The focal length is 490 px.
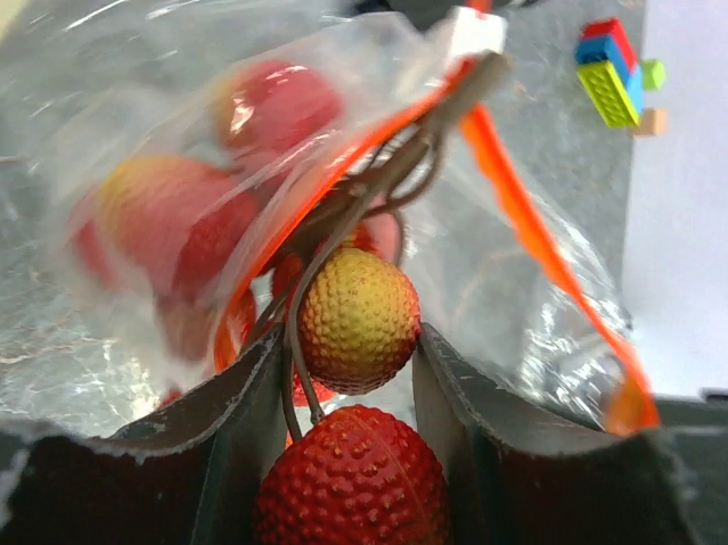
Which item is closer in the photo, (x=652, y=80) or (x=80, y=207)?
(x=80, y=207)

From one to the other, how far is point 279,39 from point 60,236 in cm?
16.4

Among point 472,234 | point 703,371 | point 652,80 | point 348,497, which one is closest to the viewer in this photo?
point 348,497

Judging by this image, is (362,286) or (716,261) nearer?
(362,286)

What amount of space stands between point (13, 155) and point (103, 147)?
38 mm

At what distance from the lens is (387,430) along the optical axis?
0.308ft

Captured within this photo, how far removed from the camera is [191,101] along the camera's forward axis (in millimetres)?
262

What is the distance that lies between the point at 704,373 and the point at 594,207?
0.867 feet

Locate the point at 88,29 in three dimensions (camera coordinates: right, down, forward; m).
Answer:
(-0.129, -0.114, 0.227)

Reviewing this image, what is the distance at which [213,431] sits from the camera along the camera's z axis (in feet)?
0.233

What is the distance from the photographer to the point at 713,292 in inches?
23.60

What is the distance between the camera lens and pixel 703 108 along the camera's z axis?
0.583 metres

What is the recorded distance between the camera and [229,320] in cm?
14.2

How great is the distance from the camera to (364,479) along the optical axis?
86 mm

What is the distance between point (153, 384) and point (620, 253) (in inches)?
23.06

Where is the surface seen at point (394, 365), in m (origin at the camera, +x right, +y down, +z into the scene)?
(0.008, 0.024, 0.128)

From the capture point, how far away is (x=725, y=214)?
581 mm

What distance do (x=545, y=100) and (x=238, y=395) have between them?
1.547 feet

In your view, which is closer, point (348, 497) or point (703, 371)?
point (348, 497)

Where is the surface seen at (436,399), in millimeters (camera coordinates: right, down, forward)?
(15, 27, 102)

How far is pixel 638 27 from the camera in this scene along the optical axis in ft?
1.902

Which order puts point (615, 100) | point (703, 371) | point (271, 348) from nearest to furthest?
1. point (271, 348)
2. point (615, 100)
3. point (703, 371)
